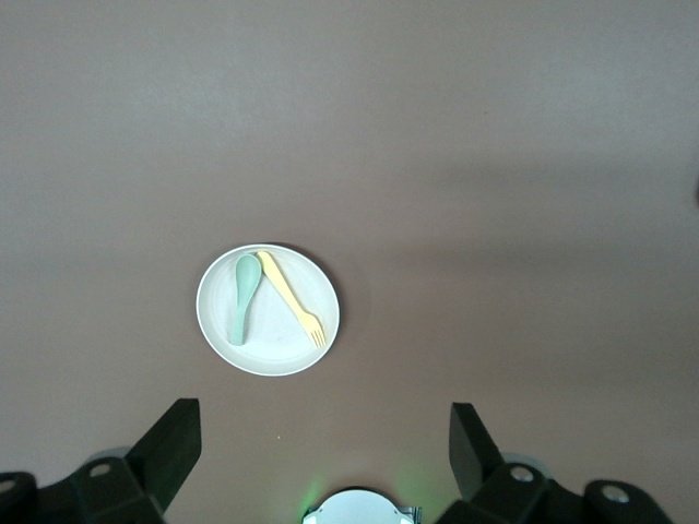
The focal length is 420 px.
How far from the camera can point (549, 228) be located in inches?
21.96

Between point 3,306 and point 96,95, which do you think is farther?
point 3,306

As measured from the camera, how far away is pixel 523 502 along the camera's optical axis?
94mm

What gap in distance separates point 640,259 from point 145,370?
2.398 ft

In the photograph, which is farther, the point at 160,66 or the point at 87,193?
the point at 87,193

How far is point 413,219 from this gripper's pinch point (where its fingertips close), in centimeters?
42.5

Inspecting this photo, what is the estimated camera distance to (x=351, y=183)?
0.549 m

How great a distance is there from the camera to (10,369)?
65.0 centimetres

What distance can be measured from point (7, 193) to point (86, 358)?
25.8cm

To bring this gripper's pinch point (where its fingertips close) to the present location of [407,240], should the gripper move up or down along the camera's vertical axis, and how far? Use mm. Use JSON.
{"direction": "up", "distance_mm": 97}

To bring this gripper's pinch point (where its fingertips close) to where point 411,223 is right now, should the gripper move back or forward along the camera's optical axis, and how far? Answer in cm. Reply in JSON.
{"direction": "forward", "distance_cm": 39.8}

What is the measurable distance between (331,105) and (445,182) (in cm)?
17.3

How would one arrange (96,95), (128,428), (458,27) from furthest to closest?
(128,428), (96,95), (458,27)

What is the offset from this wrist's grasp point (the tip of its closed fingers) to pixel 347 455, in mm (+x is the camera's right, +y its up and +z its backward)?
(2, -244, -517)

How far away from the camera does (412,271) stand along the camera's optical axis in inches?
22.93

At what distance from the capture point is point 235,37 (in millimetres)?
500

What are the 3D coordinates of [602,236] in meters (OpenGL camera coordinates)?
(0.332, 0.040, -0.559)

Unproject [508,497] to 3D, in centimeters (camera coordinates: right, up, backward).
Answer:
(3.5, -5.3, -9.6)

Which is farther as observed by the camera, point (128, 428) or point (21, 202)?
point (128, 428)

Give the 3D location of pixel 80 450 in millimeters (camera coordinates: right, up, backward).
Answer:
(-453, -305, -696)

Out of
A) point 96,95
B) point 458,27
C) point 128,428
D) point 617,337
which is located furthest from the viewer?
point 128,428

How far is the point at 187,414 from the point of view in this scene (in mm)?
138

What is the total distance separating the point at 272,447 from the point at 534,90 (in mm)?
638

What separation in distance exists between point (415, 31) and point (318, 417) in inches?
21.82

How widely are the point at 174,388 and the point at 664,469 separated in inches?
30.92

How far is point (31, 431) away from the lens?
0.687 meters

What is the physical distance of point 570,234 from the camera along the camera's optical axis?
22.03 inches
